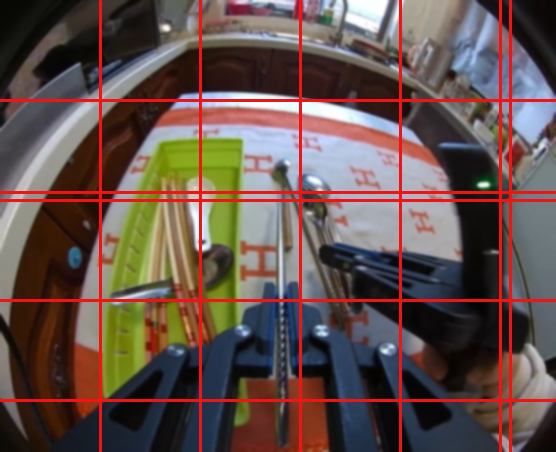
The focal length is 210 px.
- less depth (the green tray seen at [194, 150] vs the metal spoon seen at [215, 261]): metal spoon
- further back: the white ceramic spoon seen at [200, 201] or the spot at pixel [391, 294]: white ceramic spoon seen at [200, 201]
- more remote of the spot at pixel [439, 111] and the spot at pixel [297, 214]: spot at pixel [439, 111]
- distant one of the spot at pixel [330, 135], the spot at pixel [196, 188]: spot at pixel [330, 135]
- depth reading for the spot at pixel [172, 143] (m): 0.244
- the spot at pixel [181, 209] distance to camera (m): 0.225
